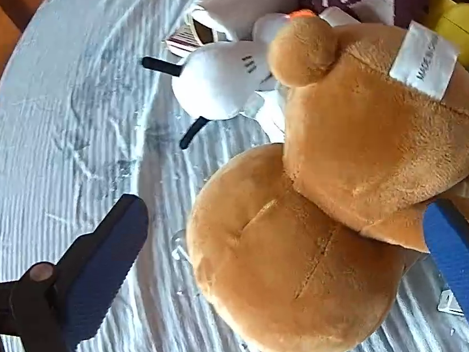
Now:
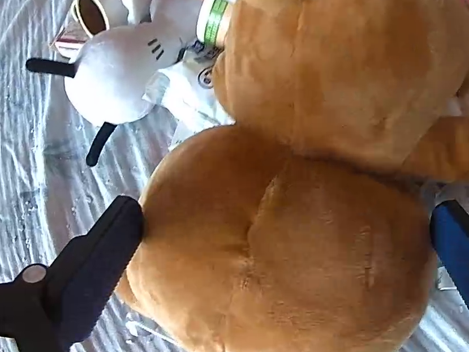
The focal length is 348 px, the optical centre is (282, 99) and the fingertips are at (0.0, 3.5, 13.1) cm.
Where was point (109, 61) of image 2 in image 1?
[208, 68]
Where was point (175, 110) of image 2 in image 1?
[260, 122]
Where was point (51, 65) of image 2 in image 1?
[160, 64]
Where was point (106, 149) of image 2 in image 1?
[198, 138]
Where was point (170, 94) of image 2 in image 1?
[262, 111]
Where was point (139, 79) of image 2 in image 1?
[234, 88]
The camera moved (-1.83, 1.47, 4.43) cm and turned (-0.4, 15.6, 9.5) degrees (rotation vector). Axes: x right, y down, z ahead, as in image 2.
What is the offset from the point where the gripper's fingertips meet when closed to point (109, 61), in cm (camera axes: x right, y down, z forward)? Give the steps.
Match in image 1: (208, 68)
Lens distortion: too large to triangulate
Depth by eye ≈ 19.0 cm
Right of the camera ≈ -10.4 cm
Down from the camera ≈ -2.3 cm
Offset = (right, down, depth) − fingertips = (-10.4, -2.3, 19.0) − (0.0, 3.5, 13.1) = (-10.4, -5.8, 5.9) cm
Between the fingers? no
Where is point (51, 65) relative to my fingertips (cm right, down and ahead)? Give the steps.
Match in image 1: (160, 64)
Lens distortion: too large to triangulate
Depth by eye ≈ 17.4 cm
Right of the camera ≈ -13.9 cm
Down from the camera ≈ -2.1 cm
Offset = (right, down, depth) − fingertips = (-13.9, -2.1, 17.4) − (0.0, 3.5, 13.1) = (-13.9, -5.6, 4.3) cm
Between the fingers? no
